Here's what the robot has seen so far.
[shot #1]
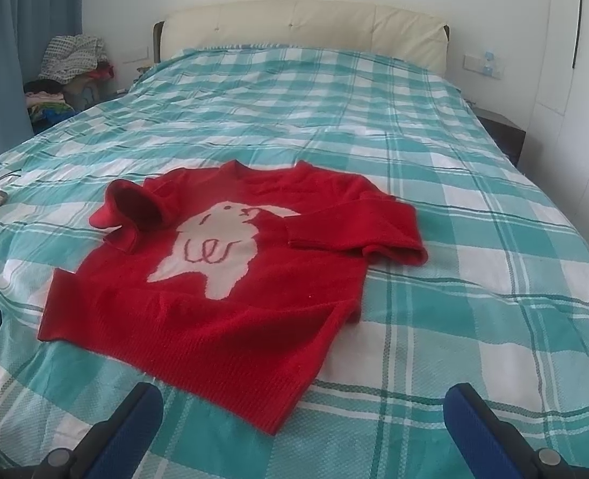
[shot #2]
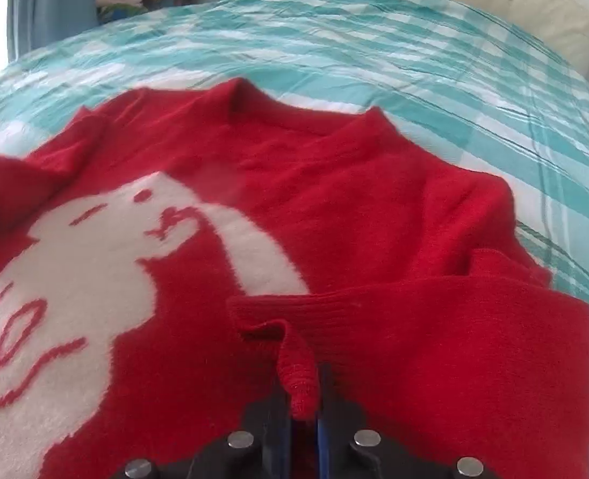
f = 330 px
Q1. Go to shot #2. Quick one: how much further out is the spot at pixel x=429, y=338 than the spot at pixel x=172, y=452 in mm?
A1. 25 millimetres

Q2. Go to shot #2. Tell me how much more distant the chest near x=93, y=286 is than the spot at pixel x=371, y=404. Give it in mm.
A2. 27 millimetres

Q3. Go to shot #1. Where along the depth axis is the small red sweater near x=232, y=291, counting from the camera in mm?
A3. 320 millimetres

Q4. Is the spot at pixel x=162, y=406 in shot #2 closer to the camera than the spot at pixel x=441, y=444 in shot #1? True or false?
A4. True

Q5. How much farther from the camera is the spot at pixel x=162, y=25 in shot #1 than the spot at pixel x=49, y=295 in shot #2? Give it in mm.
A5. 1516 millimetres

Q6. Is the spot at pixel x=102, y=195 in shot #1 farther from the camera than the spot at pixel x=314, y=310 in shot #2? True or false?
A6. True

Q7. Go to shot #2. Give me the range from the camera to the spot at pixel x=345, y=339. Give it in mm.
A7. 106 millimetres

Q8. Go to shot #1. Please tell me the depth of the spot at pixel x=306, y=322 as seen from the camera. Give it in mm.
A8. 256 millimetres

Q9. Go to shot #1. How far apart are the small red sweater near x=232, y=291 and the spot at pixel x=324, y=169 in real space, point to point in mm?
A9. 297 millimetres

